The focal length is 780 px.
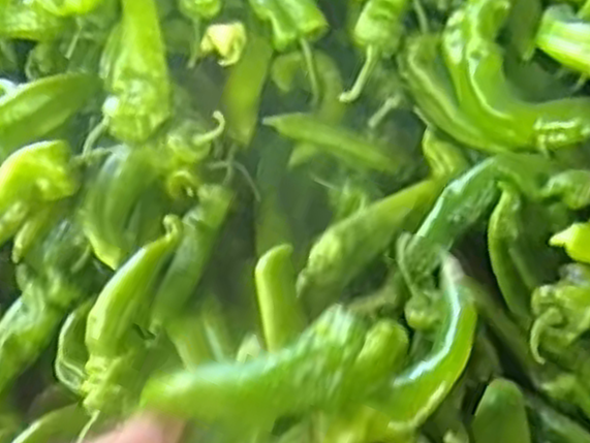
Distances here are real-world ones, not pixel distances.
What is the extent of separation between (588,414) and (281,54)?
0.420 m

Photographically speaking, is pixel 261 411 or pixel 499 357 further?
pixel 499 357

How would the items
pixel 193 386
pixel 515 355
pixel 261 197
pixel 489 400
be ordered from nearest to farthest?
pixel 193 386, pixel 489 400, pixel 515 355, pixel 261 197

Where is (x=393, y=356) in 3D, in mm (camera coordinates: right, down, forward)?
(76, 106, 616)

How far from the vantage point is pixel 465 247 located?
2.244ft

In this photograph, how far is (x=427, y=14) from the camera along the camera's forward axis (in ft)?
2.438

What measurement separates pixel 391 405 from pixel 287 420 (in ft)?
0.239

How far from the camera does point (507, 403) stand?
0.582 meters

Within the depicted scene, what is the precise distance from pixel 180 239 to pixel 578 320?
12.55 inches

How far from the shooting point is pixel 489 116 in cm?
66.2

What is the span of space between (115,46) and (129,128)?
0.114 metres

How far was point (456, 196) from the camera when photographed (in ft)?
2.152

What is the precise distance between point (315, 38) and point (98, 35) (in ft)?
0.710

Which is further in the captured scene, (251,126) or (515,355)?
(251,126)

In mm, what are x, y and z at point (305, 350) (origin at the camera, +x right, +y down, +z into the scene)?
(6, 85, 512)

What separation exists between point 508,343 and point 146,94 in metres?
0.372

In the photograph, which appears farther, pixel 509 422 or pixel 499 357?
pixel 499 357

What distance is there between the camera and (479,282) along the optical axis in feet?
2.231

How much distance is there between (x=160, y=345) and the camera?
695mm

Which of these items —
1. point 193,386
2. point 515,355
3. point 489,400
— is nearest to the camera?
point 193,386

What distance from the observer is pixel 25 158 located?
656 mm

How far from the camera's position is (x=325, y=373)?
518 mm

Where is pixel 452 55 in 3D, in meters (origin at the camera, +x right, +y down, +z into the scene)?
(0.132, -0.141, 0.693)
